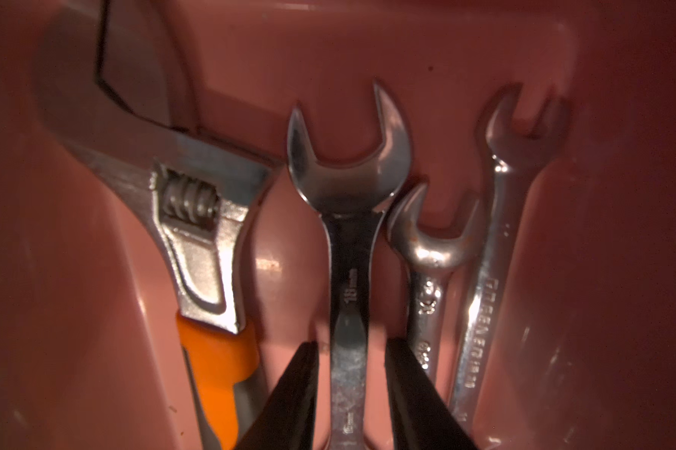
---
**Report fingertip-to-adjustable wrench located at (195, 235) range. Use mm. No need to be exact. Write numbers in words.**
seventy millimetres

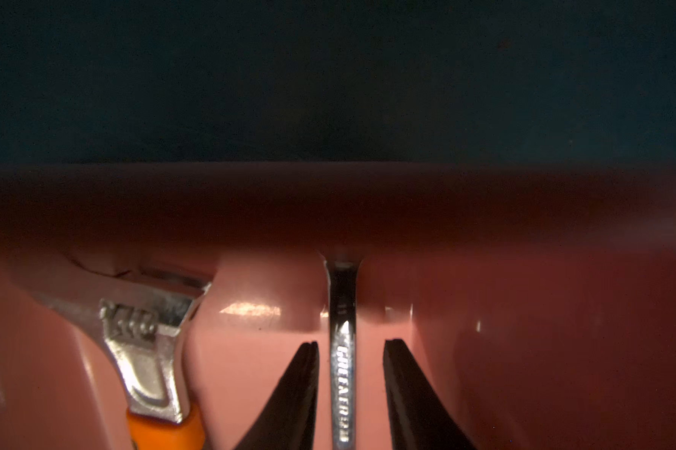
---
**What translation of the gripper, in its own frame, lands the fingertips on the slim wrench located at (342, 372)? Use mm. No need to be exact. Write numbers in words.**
left by six millimetres, down by eleven millimetres, forward by six millimetres

